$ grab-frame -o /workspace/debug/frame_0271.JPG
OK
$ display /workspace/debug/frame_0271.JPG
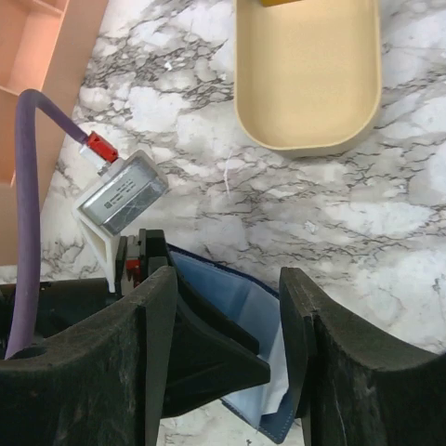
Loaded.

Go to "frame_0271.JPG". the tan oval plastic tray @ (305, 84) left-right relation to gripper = right
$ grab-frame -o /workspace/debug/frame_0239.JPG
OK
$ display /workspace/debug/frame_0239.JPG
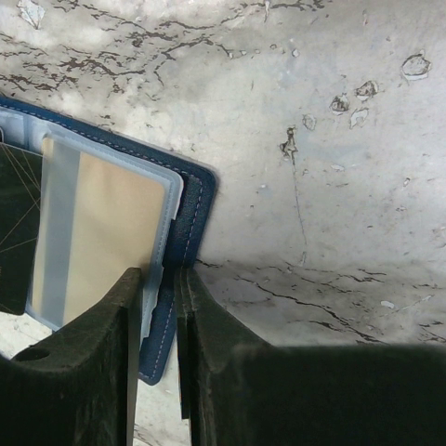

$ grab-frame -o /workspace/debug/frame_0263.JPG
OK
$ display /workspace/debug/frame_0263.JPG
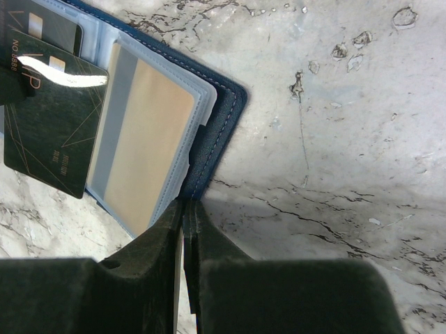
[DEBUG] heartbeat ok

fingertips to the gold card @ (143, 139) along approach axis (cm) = 2
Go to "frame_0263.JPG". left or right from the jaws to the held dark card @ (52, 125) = left
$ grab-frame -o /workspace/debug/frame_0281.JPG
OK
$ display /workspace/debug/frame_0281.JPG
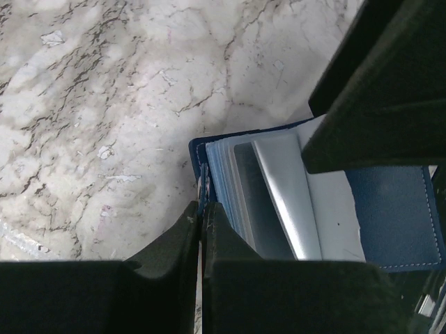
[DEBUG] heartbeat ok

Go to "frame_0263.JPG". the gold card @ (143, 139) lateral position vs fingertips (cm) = left 2
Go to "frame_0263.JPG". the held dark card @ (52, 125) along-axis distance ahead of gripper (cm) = 4
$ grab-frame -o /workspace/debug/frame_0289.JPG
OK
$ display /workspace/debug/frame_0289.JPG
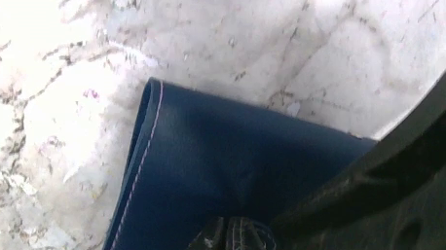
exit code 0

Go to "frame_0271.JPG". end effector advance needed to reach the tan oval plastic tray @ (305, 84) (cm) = 21
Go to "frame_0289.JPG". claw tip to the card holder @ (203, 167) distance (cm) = 2
